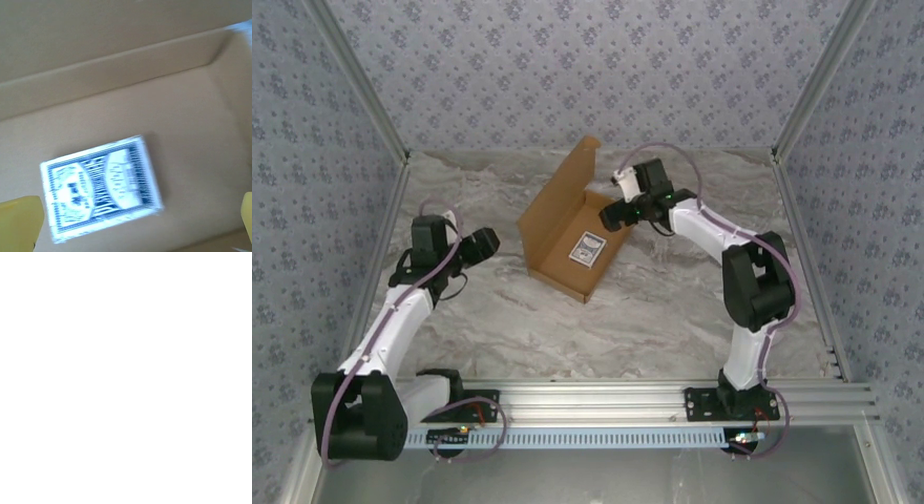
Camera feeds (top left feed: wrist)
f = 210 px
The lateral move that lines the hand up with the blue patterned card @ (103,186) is three centimetres left.
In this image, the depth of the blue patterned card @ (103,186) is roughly seventeen centimetres.
